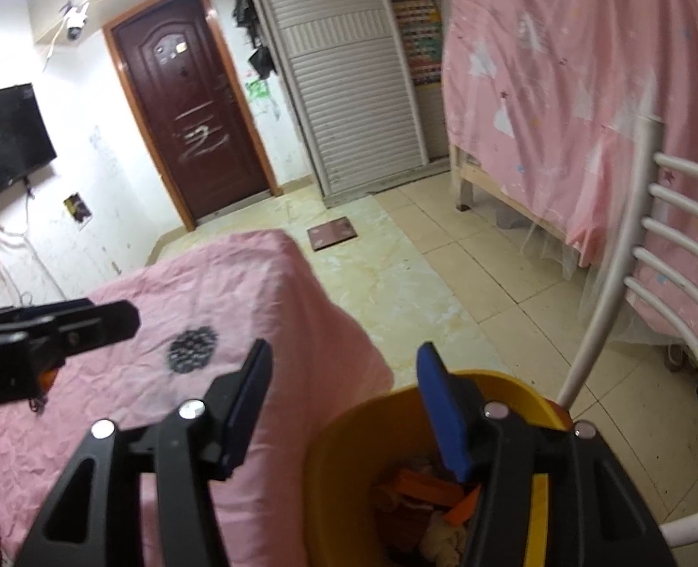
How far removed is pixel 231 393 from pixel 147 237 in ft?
9.12

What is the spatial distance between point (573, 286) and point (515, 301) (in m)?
0.28

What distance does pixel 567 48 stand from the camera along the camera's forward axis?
63.7 centimetres

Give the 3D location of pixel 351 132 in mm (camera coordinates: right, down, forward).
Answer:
(16, -951, 1853)

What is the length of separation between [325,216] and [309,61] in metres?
1.01

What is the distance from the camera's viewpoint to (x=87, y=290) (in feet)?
4.52

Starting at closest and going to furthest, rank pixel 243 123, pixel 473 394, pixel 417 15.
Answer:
1. pixel 473 394
2. pixel 417 15
3. pixel 243 123

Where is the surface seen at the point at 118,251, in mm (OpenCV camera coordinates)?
(-1609, -208, 1804)

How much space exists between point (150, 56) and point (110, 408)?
9.121ft

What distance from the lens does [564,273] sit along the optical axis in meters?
0.97

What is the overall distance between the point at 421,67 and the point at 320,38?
69.5cm

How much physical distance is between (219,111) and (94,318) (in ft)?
8.68

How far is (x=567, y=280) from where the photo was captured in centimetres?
109.8

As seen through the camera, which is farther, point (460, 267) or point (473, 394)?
point (460, 267)

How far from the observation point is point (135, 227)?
6.953 feet

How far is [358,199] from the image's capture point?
211.1cm

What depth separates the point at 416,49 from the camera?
1629 millimetres

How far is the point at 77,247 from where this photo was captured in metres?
1.35

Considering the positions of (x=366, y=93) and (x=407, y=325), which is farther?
(x=366, y=93)

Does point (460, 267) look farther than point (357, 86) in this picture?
No

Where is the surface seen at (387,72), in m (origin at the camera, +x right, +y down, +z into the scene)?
(0.244, -1.309, 1.659)

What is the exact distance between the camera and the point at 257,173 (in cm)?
249.9

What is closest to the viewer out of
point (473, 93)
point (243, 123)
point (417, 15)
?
point (473, 93)
